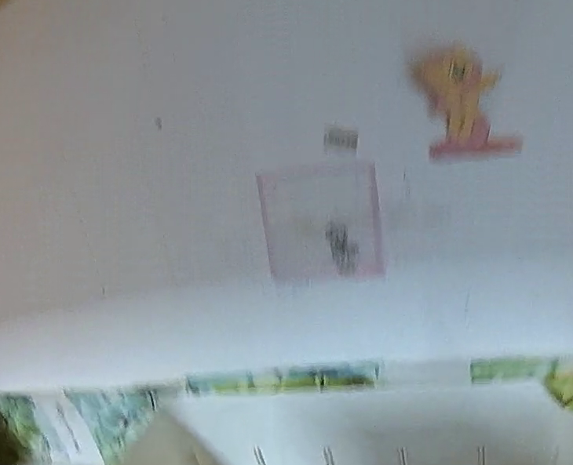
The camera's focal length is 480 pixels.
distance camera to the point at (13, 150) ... 35.3 centimeters.
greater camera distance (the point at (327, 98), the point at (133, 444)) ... The point at (133, 444).
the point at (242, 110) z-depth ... 28.8 centimeters.
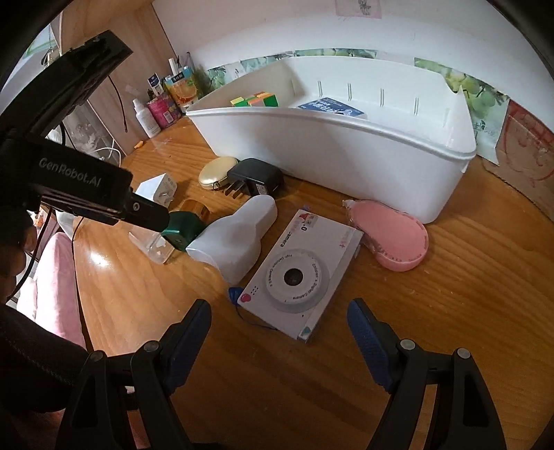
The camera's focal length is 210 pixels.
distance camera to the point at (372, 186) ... 15.8 centimeters.
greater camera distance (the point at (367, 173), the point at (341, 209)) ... The point at (341, 209).
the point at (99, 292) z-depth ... 21.3 centimeters.
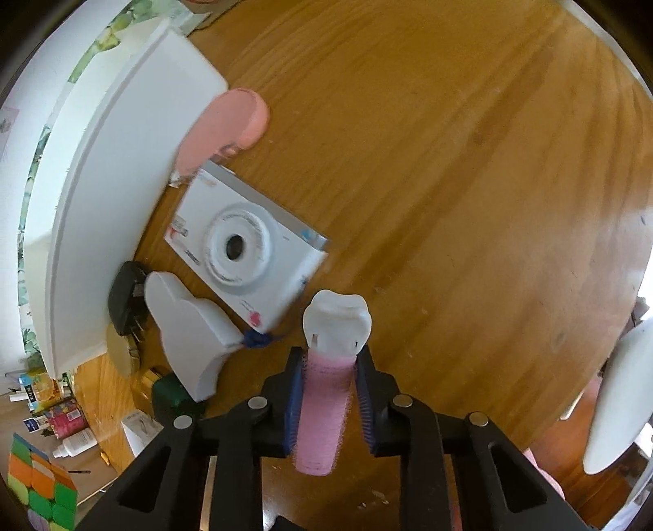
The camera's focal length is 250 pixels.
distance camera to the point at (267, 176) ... 13.1 centimeters.
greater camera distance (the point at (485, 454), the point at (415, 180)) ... The point at (415, 180).
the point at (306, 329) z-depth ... 10.8 centimeters.
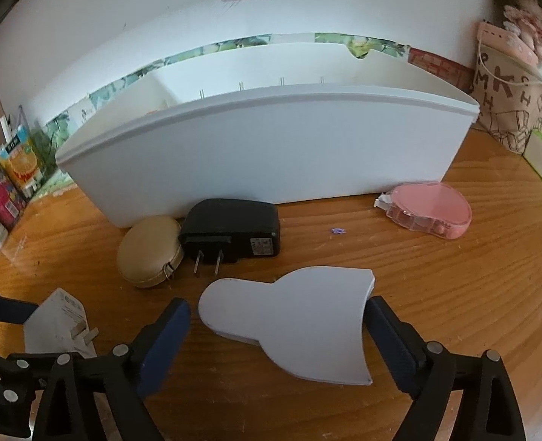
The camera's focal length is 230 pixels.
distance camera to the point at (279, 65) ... 28.2 centimeters.
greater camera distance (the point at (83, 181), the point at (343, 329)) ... The point at (83, 181).
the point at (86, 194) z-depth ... 13.2 centimeters.
